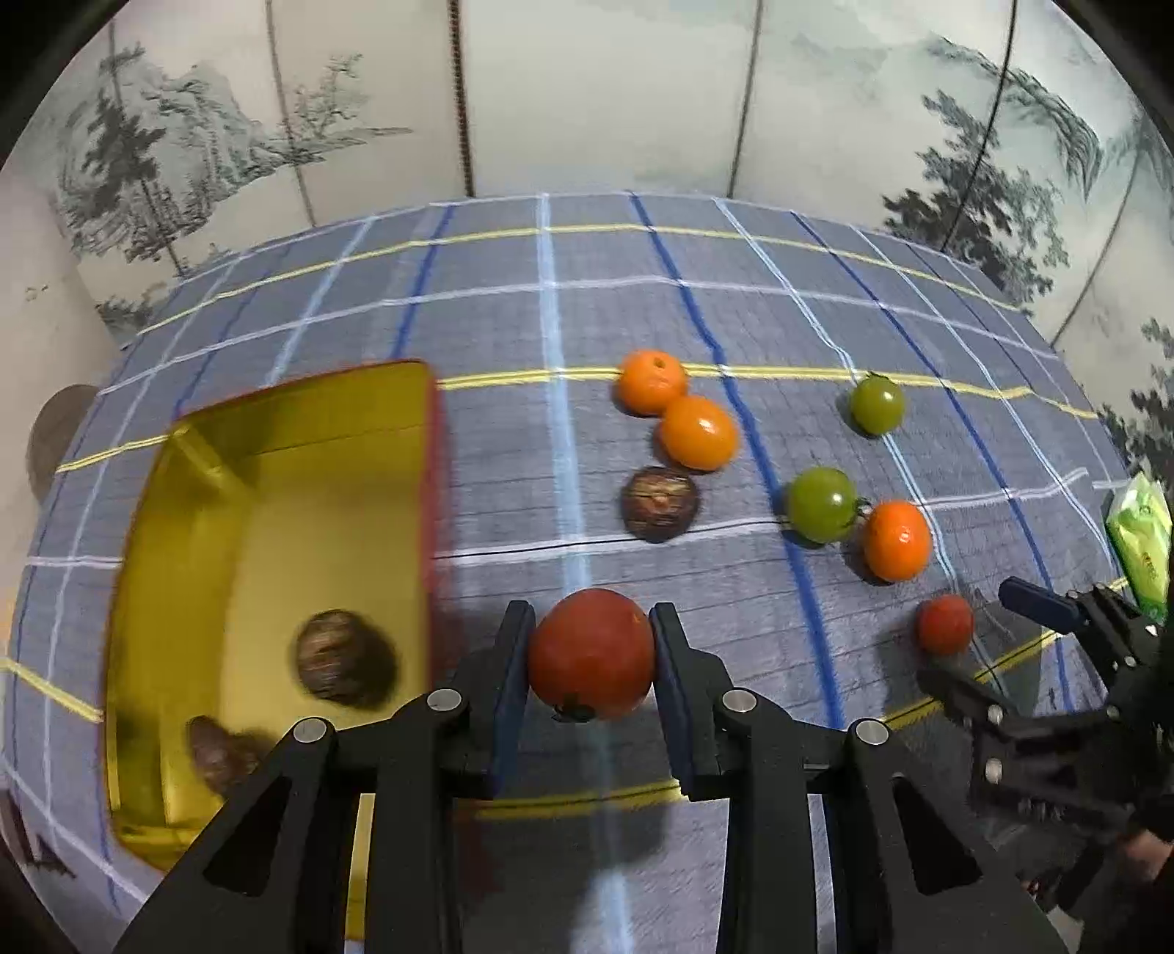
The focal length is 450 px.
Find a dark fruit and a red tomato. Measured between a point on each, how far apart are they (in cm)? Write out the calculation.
Dark fruit: pixel (658, 501), depth ≈ 19.3 cm
Red tomato: pixel (947, 617), depth ≈ 15.8 cm
Difference in the image plane ≈ 15.0 cm
Depth difference = 19.3 - 15.8 = 3.5 cm
Straight-line distance = √(difference in the image plane² + depth difference²) = √(15.0² + 3.5²) = 15.4 cm
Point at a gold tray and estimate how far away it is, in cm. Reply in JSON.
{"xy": [291, 501], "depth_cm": 20.8}
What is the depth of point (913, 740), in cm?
14.7
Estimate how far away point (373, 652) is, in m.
0.156
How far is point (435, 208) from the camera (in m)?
0.423
